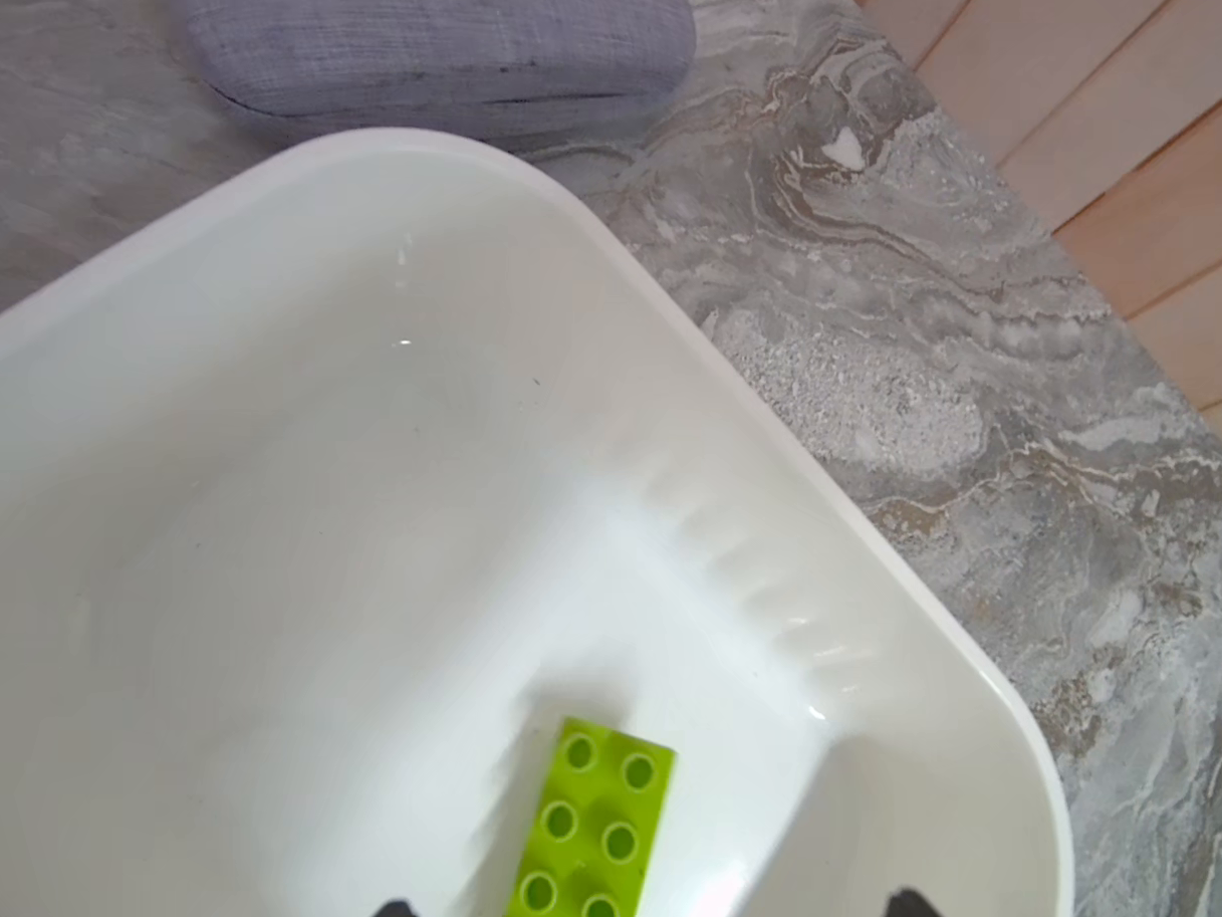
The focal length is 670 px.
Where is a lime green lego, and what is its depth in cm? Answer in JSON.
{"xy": [598, 816], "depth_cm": 16.5}
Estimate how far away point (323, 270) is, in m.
0.157
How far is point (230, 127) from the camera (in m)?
0.201
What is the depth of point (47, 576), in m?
0.143
